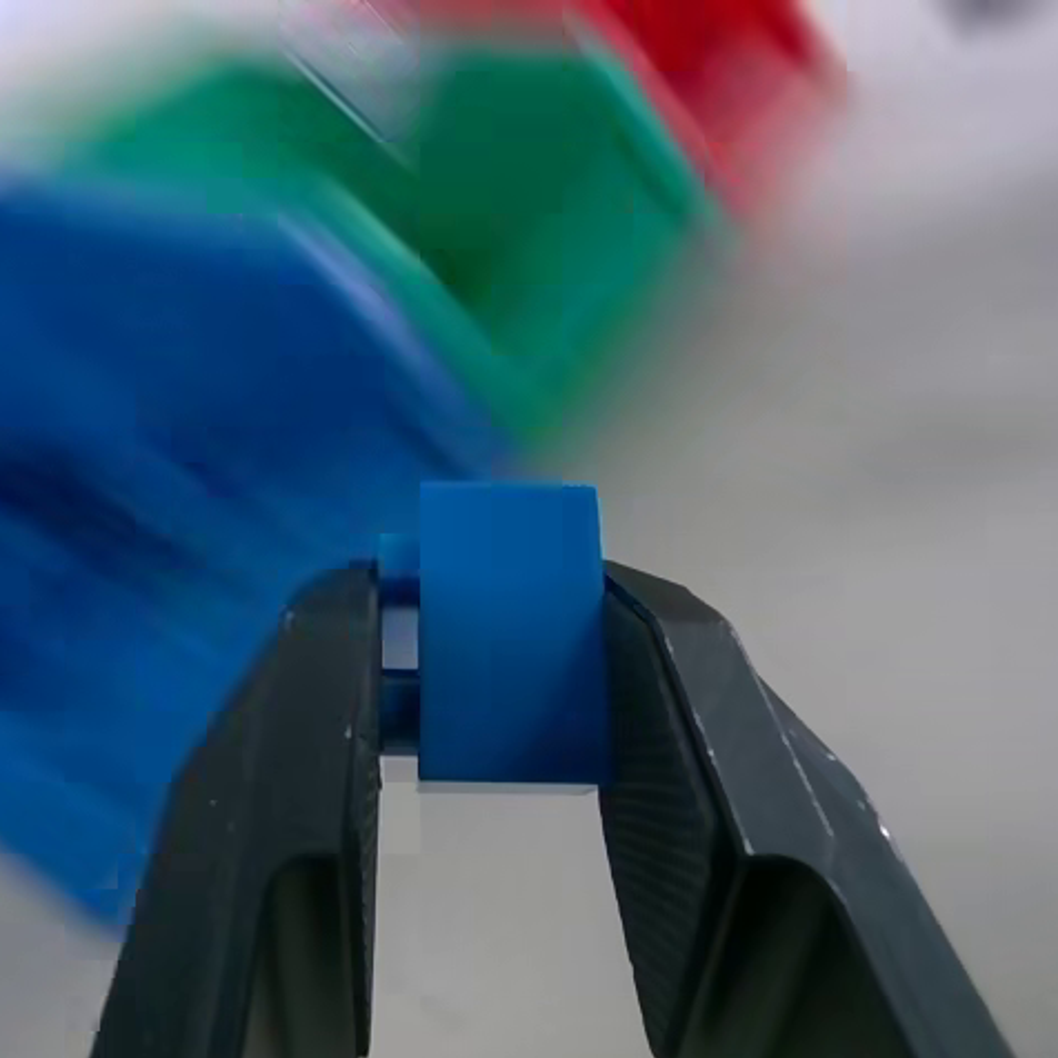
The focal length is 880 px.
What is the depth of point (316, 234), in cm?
17.7
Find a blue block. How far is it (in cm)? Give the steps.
Pixel: (510, 634)
Edge pixels: (492, 482), (496, 782)
Span in pixels = √((496 − 492)² + (782 − 482)²) = 300 px
Physical span ≈ 2.9 cm
Distance from the camera = focal length × physical span ÷ span in pixels = 880 × 2.9 ÷ 300 = 8.5 cm
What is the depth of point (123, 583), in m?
0.209
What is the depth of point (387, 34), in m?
0.277
